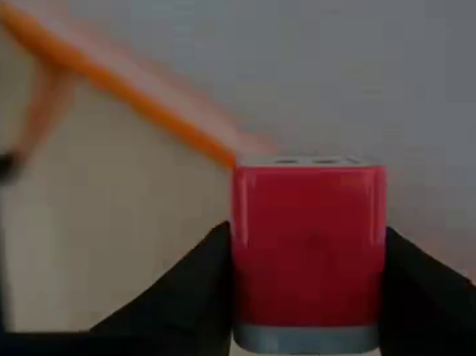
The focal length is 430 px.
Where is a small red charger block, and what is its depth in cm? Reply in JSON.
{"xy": [307, 216], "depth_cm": 8.6}
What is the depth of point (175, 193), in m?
0.178
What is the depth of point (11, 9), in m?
0.200
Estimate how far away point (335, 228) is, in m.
0.086
